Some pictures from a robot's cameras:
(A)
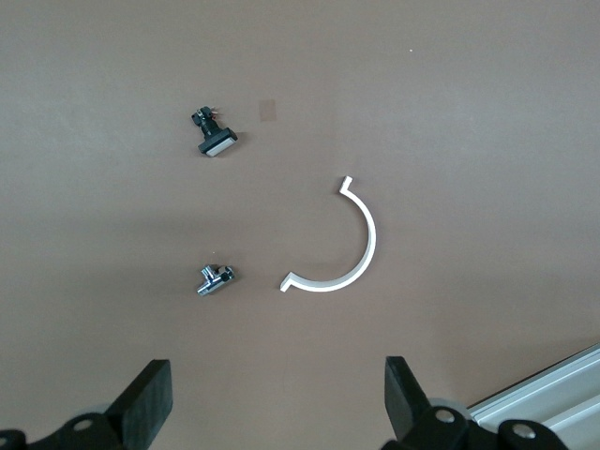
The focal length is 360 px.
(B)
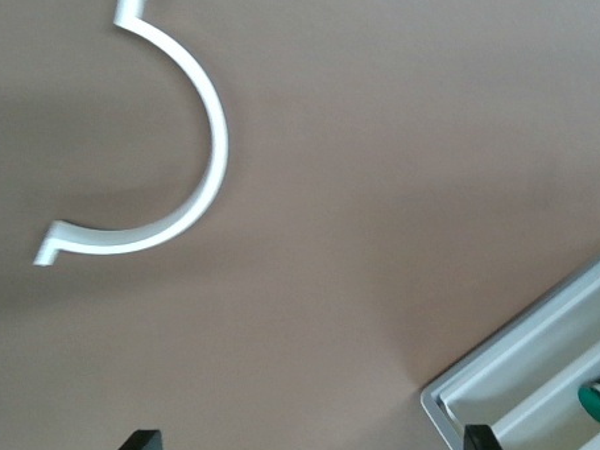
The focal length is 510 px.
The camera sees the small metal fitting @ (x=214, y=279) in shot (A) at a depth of 53.9 cm.
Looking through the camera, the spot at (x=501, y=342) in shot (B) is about 48.4 cm away.
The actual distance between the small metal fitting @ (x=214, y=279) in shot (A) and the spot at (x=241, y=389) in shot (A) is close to 19.5 cm.
